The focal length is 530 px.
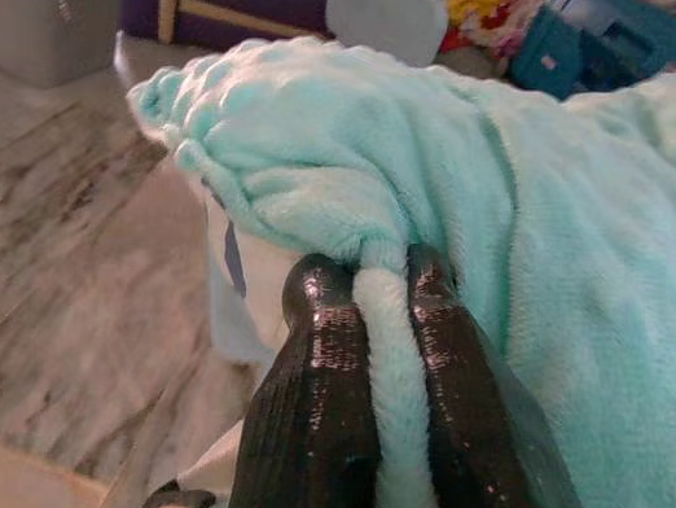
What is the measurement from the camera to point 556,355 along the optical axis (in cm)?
9.7

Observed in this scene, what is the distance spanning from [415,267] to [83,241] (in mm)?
1125

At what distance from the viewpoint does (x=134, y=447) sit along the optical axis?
0.832 meters

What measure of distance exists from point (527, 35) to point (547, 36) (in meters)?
0.071

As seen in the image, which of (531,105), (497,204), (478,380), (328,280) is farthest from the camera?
(531,105)

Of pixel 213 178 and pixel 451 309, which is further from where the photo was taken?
pixel 213 178

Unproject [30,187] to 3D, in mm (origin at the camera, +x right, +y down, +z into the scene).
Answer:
(-674, -146, 1140)

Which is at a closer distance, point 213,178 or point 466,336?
point 466,336

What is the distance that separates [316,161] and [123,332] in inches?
37.36

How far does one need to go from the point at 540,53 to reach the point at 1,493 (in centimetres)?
130.6

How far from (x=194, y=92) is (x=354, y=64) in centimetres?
4.4

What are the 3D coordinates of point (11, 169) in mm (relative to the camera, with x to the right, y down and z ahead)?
(-732, -190, 1164)

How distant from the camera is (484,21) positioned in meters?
1.401

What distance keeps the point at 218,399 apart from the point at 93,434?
0.201 meters

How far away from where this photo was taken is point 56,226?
3.564 feet

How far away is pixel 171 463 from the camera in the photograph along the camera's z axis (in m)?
0.830

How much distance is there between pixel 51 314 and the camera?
0.948 metres

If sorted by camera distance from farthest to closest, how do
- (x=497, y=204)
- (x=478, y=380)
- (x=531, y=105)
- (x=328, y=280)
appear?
(x=531, y=105)
(x=497, y=204)
(x=328, y=280)
(x=478, y=380)

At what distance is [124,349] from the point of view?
0.940 metres

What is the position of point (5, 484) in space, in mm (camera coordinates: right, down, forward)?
(-477, 330, 756)

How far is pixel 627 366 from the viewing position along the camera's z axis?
0.314 ft

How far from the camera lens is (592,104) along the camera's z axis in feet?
0.545

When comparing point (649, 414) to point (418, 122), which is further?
point (418, 122)
